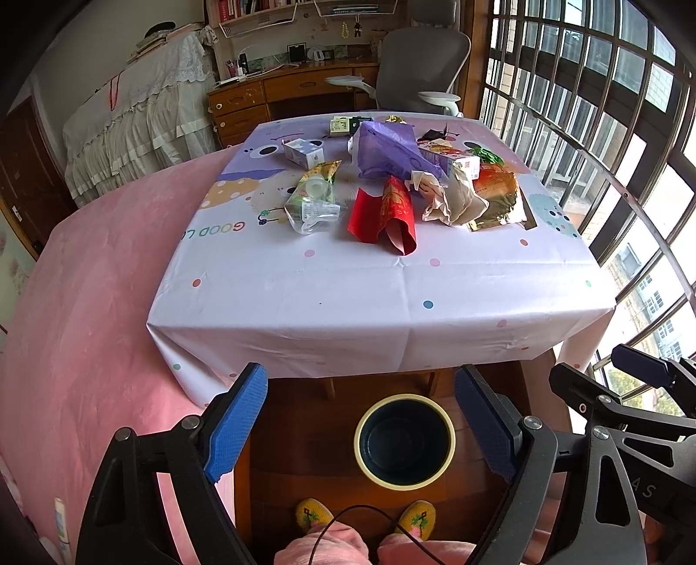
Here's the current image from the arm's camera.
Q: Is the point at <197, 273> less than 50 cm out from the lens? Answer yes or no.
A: yes
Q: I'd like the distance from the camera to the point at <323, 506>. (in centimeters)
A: 65.8 cm
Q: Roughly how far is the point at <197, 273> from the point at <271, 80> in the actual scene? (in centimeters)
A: 169.6 cm
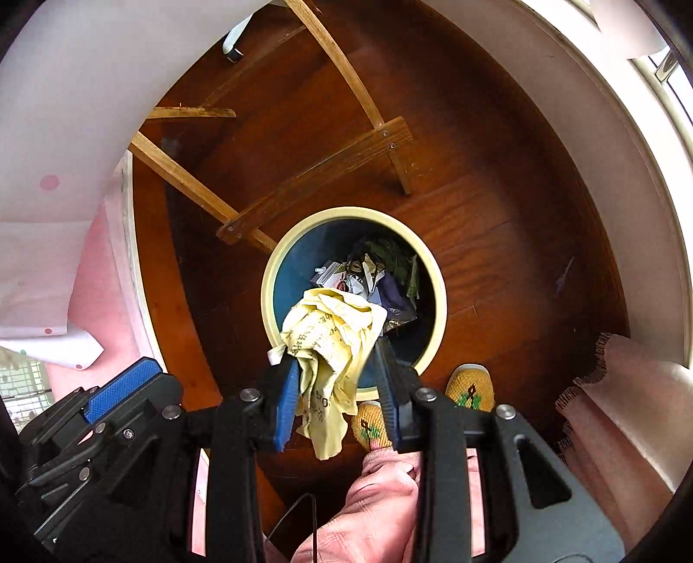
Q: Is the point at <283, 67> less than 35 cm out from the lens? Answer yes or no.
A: no
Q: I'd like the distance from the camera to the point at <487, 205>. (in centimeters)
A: 51.3 cm
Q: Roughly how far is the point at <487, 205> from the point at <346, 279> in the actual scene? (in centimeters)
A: 35.9 cm
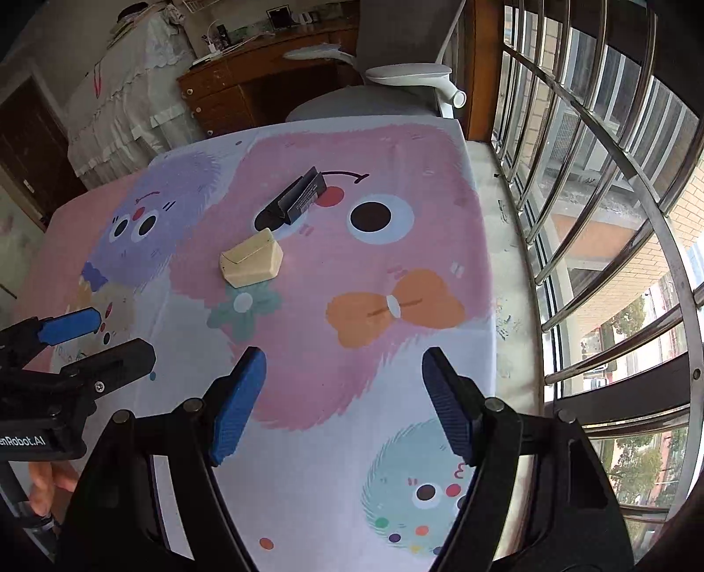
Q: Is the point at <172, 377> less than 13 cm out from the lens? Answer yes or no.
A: no
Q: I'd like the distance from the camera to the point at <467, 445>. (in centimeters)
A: 6.6 cm
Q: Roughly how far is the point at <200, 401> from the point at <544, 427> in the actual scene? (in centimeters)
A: 11.5 cm
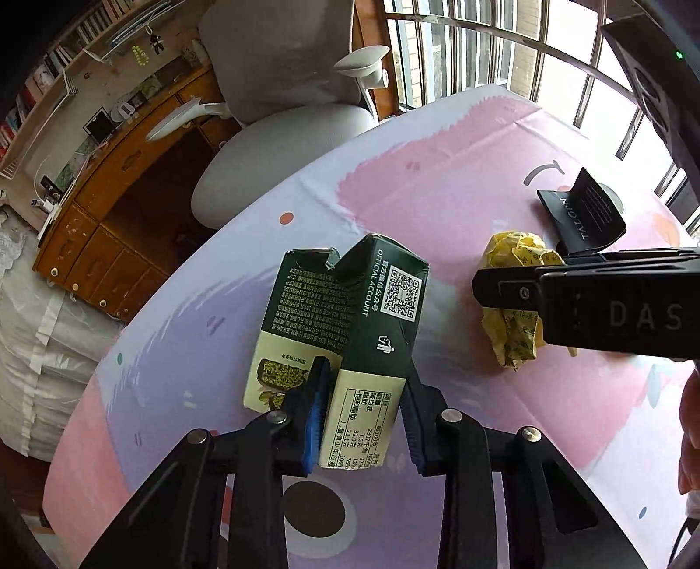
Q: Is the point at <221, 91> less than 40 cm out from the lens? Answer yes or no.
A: no
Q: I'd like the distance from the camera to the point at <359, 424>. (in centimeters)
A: 9.5 cm
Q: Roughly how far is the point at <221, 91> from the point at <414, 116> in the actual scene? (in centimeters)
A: 81.3 cm
